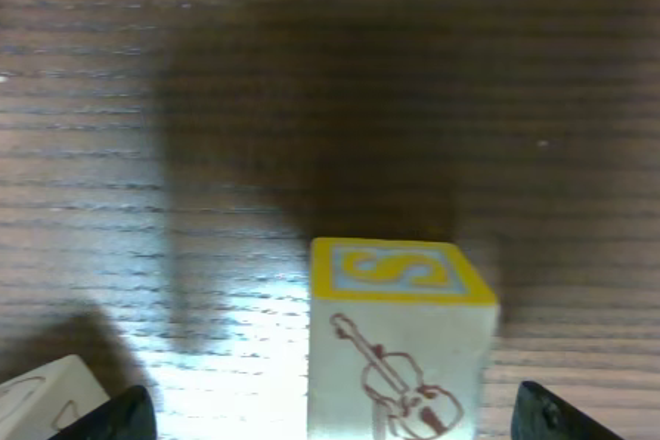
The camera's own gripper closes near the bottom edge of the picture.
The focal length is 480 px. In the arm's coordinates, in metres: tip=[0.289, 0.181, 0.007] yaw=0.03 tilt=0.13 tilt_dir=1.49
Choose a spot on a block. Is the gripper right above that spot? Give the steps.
Block: pixel (403, 306)
Going straight down, the gripper lands at: (323, 426)
Offset right in the picture: about 0.012 m
Offset up in the picture: about 0.032 m
Picture right, in the arm's axes = (cos(yaw), sin(yaw)) = (cos(0.03), sin(0.03)) = (1.000, 0.030)
Picture up, in the arm's axes = (-sin(yaw), cos(yaw)) = (-0.030, 1.000)
Move = offset right * picture right + offset up * picture up = 0.012 * (1.000, 0.030) + 0.032 * (-0.030, 1.000) = (0.011, 0.032) m
Goal = tip + move = (0.289, 0.181) + (0.011, 0.032) = (0.300, 0.213) m
Distance to move = sqrt(0.011^2 + 0.032^2) = 0.034 m
Lined up (within 0.02 m)? 0.034 >= 0.02, so no
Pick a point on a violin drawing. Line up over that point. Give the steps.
Violin drawing: pixel (415, 409)
Going straight down, the gripper lands at: (323, 426)
Offset right in the picture: about 0.015 m
Offset up in the picture: about 0.013 m
Picture right, in the arm's axes = (cos(yaw), sin(yaw)) = (cos(0.03), sin(0.03)) = (1.000, 0.030)
Picture up, in the arm's axes = (-sin(yaw), cos(yaw)) = (-0.030, 1.000)
Move = offset right * picture right + offset up * picture up = 0.015 * (1.000, 0.030) + 0.013 * (-0.030, 1.000) = (0.015, 0.013) m
Goal = tip + move = (0.289, 0.181) + (0.015, 0.013) = (0.304, 0.194) m
Distance to move = sqrt(0.015^2 + 0.013^2) = 0.01985 m
Lined up before the move (within 0.02 m)? 0.01985 < 0.02, so yes
